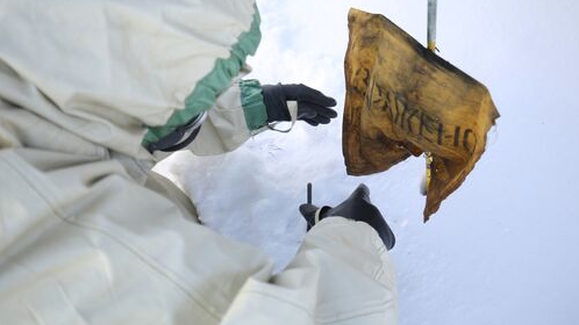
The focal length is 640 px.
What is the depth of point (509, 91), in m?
1.462
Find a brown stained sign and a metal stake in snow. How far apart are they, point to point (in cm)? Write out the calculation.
Brown stained sign: at (409, 107), depth ≈ 115.2 cm
Metal stake in snow: at (430, 34), depth ≈ 112.3 cm
Gap across the image ≈ 13.3 cm
Depth gap = 115.2 - 112.3 = 2.9 cm
Total distance = sqrt(gap across the image^2 + depth gap^2) = sqrt(13.3^2 + 2.9^2) = 13.6 cm
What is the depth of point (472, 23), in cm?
155.5
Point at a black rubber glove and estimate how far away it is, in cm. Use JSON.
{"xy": [355, 212], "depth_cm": 123.3}
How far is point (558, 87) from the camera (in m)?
1.442
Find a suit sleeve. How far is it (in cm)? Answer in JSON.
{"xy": [231, 120], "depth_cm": 139.5}
